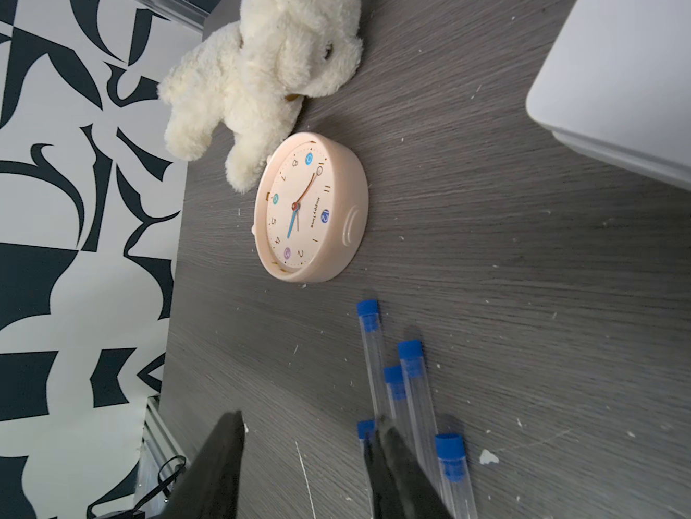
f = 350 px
Quick check: fingertips to the blue stopper near (449, 445), along the approach axis, how far? Use a full sentence. Answer: Moving straight along its axis, the tool tip reaches the level of the blue stopper near (449, 445) after 6.4 cm.
what sideways move puts the gripper in line with the test tube near (456, 495)? Use a full sentence. Answer: Lining my fingers up with the test tube near (456, 495) takes a sideways move of 7.8 cm right.
how far ahead of the gripper tips is the test tube near (456, 495) along its axis
Use a full sentence. Answer: Moving straight along its axis, the tool tip reaches the level of the test tube near (456, 495) after 5.1 cm.
what sideways move puts the gripper in line with the blue stopper near (449, 445)? Use a full sentence. Answer: With respect to the gripper tips, the lateral displacement of the blue stopper near (449, 445) is 7.5 cm right.
vertical gripper-frame offset to the test tube near (456, 495)? Use a full sentence. Answer: Viewed through the wrist-mounted camera, the test tube near (456, 495) is displaced vertically from the gripper's boresight by 12.3 cm down.
